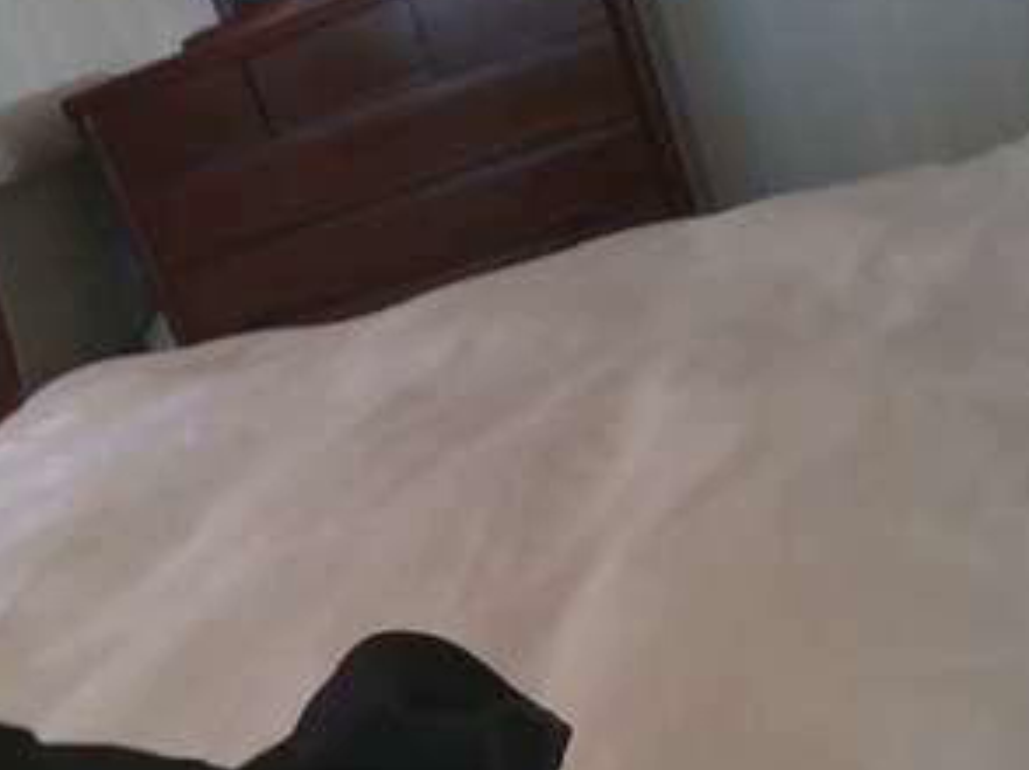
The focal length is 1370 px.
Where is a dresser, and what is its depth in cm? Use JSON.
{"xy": [383, 138], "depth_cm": 269.7}
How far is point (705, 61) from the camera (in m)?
2.98
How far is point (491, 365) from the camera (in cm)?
95.8
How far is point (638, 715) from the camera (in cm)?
50.5
